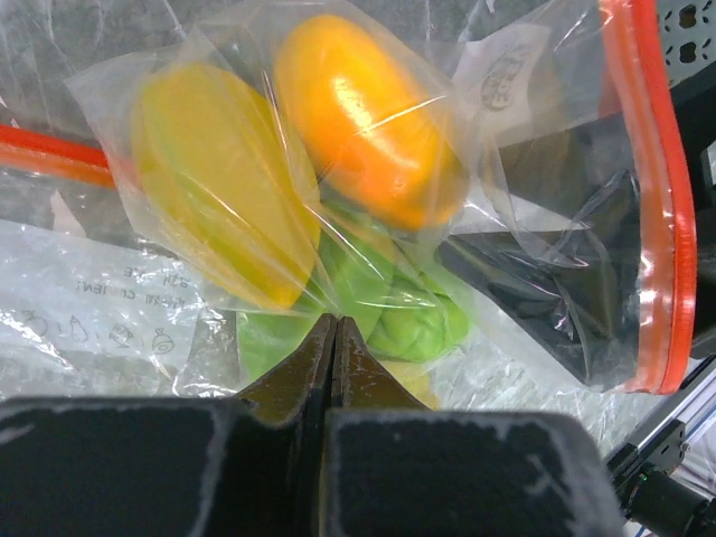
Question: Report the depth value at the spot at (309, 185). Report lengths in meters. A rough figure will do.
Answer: 0.17

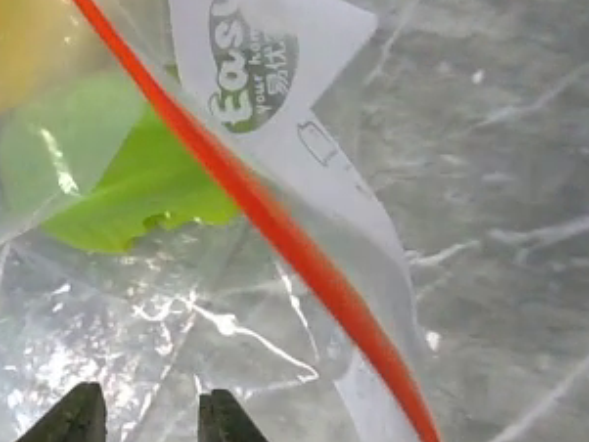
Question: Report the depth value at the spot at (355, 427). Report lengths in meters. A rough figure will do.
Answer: 0.24

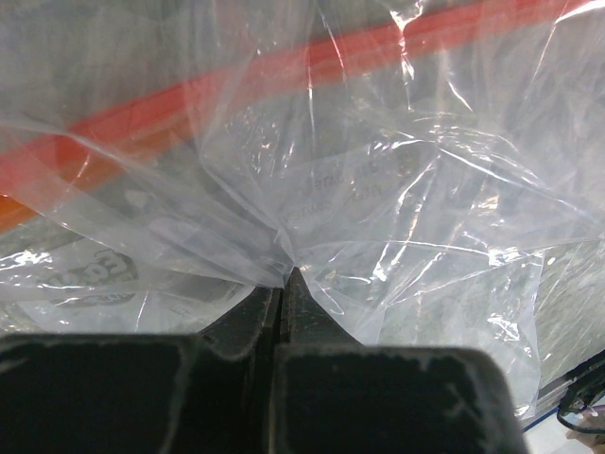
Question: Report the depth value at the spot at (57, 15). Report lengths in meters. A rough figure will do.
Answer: 0.08

